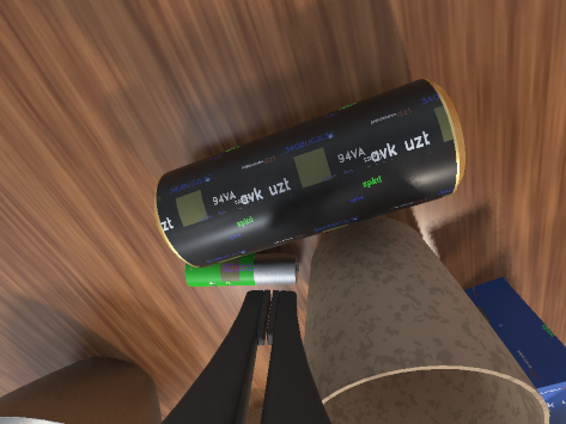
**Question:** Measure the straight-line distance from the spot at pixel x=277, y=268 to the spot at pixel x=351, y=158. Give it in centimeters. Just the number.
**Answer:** 9.2

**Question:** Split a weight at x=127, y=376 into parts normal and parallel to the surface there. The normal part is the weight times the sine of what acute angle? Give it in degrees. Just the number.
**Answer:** 33

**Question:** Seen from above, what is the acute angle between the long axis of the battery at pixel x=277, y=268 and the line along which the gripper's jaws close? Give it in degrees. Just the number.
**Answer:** 3

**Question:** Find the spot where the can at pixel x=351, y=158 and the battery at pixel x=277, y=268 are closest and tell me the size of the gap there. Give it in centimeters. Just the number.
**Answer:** 1.3

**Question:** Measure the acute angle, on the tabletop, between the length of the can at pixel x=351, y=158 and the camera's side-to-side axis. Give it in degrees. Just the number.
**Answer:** 22

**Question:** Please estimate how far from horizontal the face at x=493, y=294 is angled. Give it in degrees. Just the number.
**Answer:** 90

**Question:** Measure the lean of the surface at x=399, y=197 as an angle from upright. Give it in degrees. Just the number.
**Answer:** 65

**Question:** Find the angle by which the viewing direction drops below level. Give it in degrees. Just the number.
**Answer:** 63

